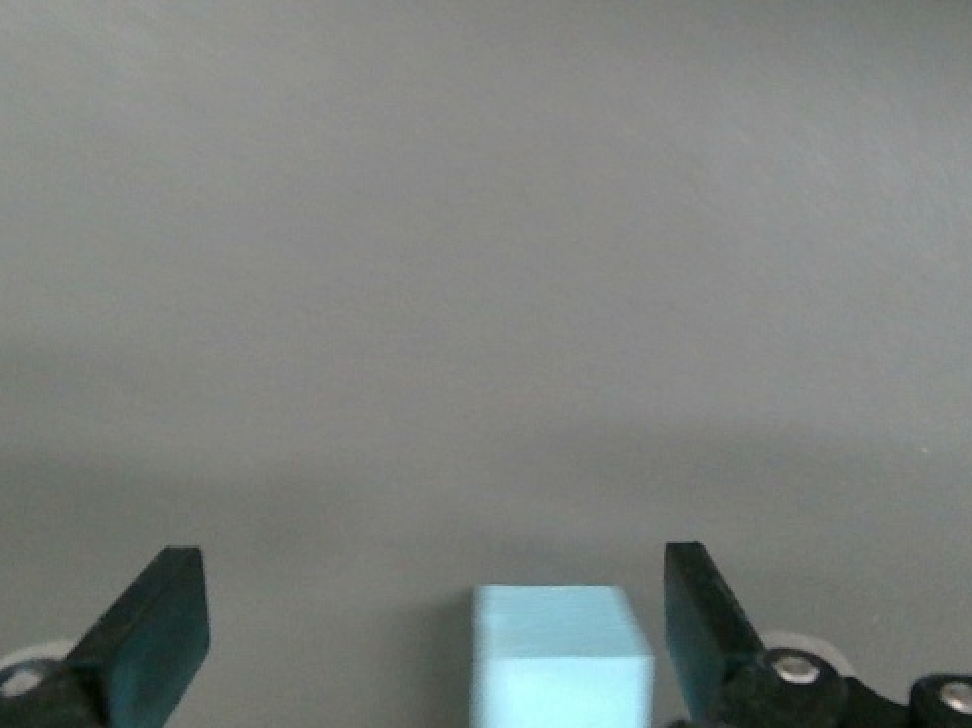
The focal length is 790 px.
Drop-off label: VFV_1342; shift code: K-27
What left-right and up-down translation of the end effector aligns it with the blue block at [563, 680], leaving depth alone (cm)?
right: 3.8; down: 8.9

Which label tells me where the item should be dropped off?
VFV_1342

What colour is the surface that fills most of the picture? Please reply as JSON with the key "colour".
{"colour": "grey"}

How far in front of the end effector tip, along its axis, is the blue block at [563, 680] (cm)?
11.7

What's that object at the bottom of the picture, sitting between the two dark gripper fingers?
It is a light blue block.

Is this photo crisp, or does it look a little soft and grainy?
A little soft and grainy

